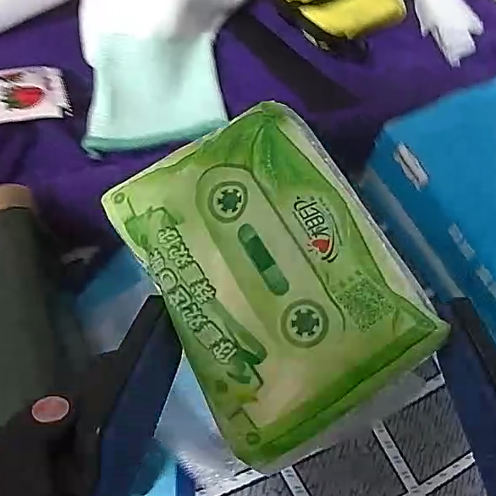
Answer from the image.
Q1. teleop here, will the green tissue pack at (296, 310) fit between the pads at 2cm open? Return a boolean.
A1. False

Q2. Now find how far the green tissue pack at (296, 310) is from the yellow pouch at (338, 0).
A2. Roughly 22.8cm

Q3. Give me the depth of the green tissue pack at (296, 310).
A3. Roughly 9.9cm

